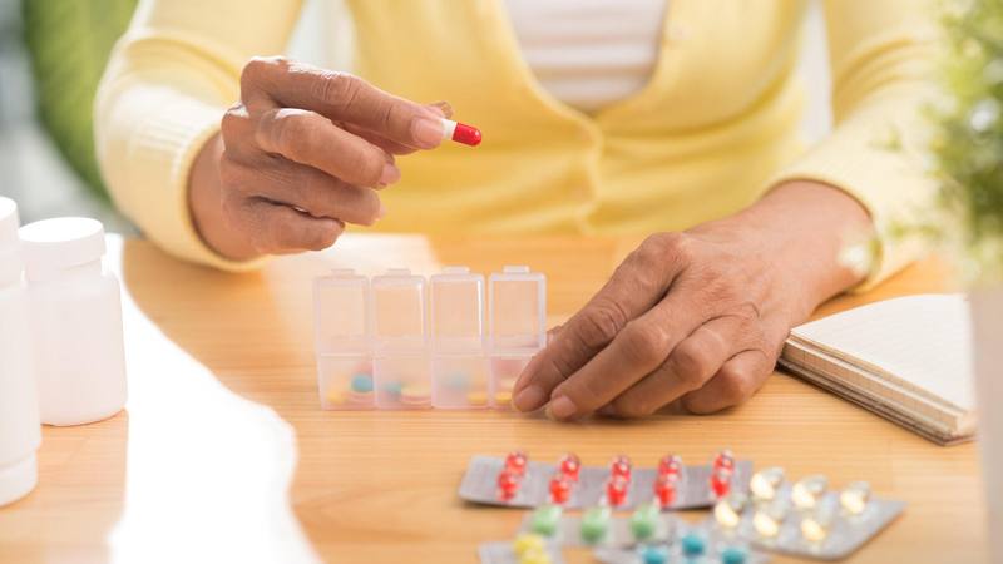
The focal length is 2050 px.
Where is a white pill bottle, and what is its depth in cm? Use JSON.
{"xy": [73, 320], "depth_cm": 77.6}
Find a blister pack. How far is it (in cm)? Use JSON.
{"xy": [602, 481], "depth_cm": 72.9}
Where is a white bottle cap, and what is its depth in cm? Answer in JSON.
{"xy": [60, 245], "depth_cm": 76.6}
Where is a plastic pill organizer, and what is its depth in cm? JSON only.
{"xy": [426, 339], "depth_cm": 80.8}
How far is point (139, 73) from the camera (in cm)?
105.4
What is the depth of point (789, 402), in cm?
80.0
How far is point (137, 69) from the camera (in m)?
1.056
